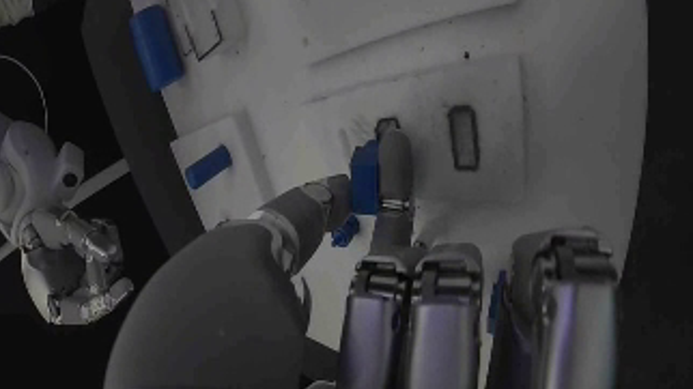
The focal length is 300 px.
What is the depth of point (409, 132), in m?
0.132
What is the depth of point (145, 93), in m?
0.348
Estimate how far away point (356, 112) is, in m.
0.146
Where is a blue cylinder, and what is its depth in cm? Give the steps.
Location: (151, 35)
Edge pixels: (144, 8), (167, 85)
Size in pixels = √((167 − 144)² + (85 − 8)²) = 80 px
Physical size ≈ 6.1 cm
Depth = focal length × physical size / size in pixels = 300 × 6.1 / 80 = 22.9 cm
